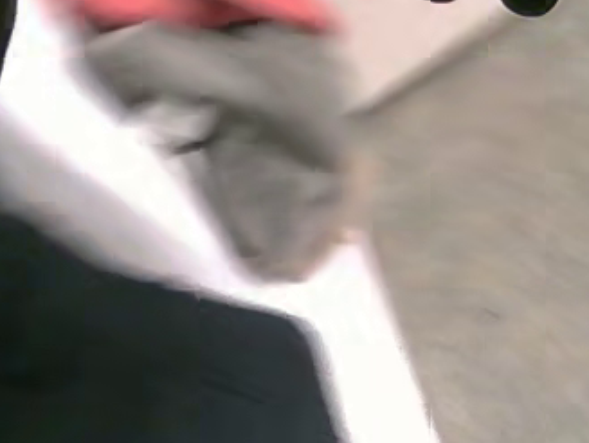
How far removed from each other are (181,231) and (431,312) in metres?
0.402

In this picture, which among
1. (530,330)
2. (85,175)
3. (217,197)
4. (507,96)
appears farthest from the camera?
(507,96)

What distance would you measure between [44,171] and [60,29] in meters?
0.149

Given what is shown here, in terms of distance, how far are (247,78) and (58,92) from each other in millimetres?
127

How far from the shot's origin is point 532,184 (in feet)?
2.577

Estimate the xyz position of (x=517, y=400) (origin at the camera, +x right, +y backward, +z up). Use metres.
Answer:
(0.217, -0.679, -0.175)

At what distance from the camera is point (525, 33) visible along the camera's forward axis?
897 millimetres

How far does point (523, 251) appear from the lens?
0.753 m

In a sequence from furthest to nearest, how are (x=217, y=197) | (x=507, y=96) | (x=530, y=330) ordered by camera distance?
1. (x=507, y=96)
2. (x=530, y=330)
3. (x=217, y=197)

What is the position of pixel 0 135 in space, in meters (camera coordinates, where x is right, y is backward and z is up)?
(-0.145, -0.356, 0.042)

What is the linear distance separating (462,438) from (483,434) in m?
0.023

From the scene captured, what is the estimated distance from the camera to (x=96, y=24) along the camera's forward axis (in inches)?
18.82

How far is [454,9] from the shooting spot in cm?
89.8

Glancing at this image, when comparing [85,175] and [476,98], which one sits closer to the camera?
[85,175]

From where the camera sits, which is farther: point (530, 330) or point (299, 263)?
point (530, 330)

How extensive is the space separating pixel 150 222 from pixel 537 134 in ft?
1.766

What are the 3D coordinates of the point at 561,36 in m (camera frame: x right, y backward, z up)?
(0.323, -0.862, 0.223)

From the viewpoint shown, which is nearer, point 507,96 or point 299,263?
point 299,263

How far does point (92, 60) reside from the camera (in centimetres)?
46.4

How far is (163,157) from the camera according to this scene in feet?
1.621

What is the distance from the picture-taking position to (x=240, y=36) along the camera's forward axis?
51.1 centimetres

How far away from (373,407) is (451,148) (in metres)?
0.402

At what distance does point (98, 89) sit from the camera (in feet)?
1.519
